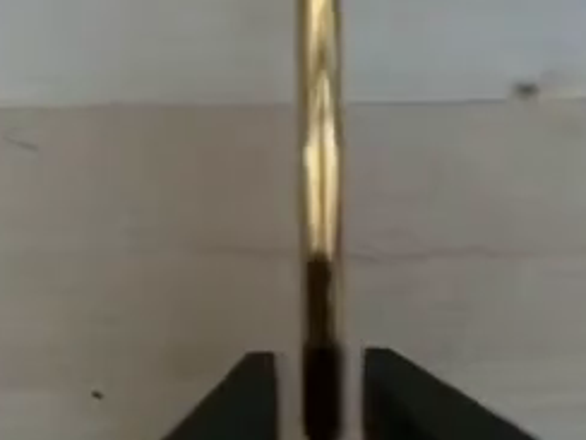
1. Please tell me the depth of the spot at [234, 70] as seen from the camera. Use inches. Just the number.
5.2
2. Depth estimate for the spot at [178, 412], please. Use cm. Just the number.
13.9
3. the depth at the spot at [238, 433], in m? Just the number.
0.077
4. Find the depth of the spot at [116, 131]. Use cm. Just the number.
13.0
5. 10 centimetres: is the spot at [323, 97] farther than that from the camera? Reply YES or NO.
YES
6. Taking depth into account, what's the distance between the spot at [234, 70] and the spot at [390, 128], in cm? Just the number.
2.9
